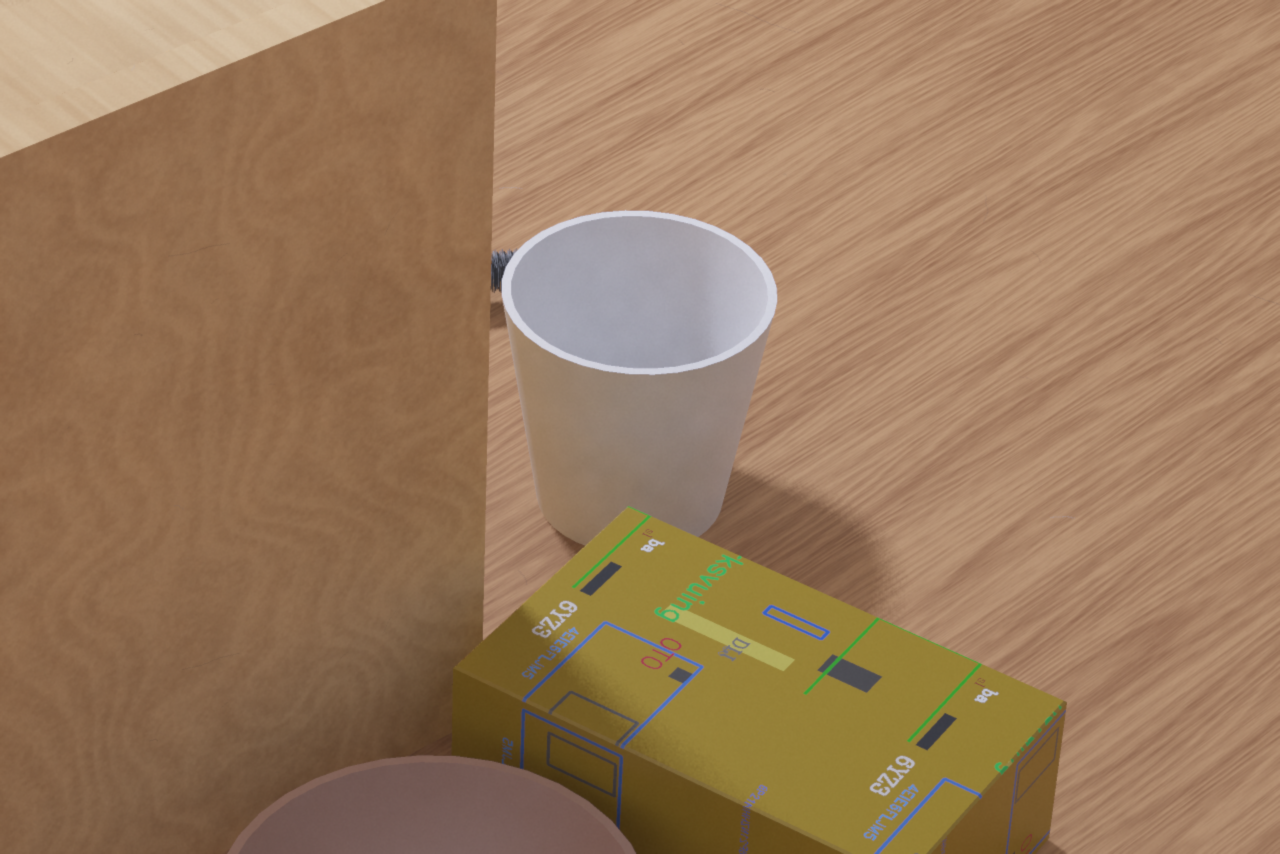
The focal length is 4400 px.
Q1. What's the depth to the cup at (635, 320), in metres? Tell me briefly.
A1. The cup at (635, 320) sits about 1.50 m away.

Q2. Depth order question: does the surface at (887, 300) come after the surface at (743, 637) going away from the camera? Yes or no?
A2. yes

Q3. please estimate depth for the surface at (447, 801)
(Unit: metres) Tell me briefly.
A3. It's roughly 1.33 m from the lens.

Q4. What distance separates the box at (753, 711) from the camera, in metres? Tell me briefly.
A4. Looks like 1.33 m.

